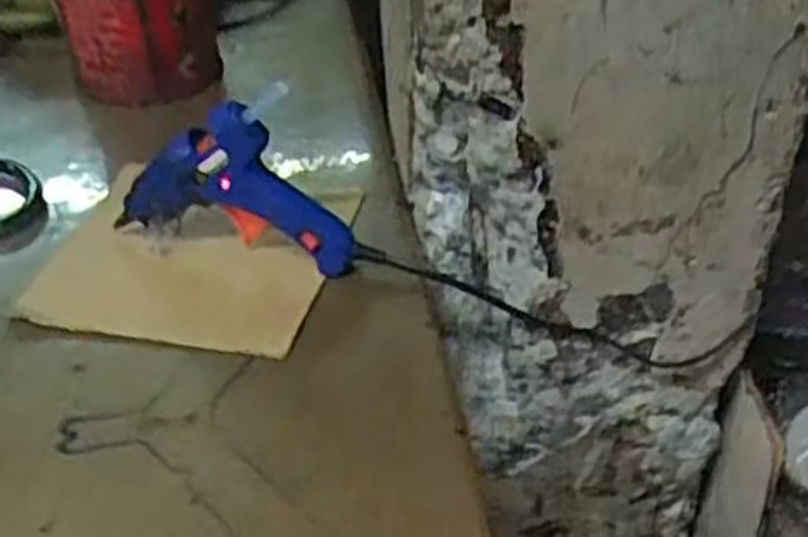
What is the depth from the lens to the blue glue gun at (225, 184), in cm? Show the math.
Opposite edges: (127, 192), (359, 248)
Actual size across the view ≈ 13.1 cm
Apparent size = √((359 − 127)² + (248 − 192)²) = 239 px
Focal length ≈ 1000 px
Distance = focal length × actual size ÷ apparent size = 1000 × 13.1 ÷ 239 = 54.8 cm
